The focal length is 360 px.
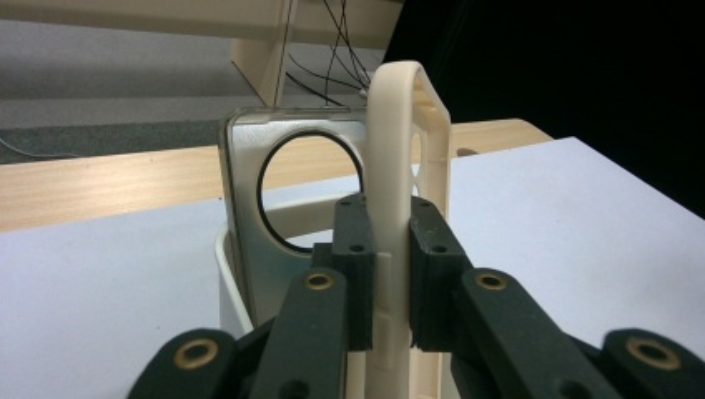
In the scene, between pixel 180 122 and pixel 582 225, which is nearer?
pixel 582 225

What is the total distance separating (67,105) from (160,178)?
1.458m

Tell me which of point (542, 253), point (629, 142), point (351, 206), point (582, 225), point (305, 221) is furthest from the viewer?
point (629, 142)

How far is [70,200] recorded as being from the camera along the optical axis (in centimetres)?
27.1

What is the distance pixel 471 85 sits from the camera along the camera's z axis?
4.449 ft

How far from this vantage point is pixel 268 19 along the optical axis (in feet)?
4.802

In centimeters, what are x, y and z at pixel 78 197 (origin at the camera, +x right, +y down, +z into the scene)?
(-21.1, -0.2, 27.6)

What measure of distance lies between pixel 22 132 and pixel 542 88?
68.87 inches

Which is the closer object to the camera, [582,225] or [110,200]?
[110,200]

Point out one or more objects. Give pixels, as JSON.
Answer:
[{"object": "upright cream lid", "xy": [408, 167]}]

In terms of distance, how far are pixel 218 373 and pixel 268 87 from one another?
1.794 meters

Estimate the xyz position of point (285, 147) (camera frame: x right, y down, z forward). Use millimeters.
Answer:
(-75, -59, 402)

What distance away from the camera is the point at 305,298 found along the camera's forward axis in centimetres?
6.6

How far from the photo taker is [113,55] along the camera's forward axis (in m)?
1.753

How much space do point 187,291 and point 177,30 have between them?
1.426 m

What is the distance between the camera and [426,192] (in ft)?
0.538

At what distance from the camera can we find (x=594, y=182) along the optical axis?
498 millimetres

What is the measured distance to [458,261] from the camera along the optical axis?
77mm
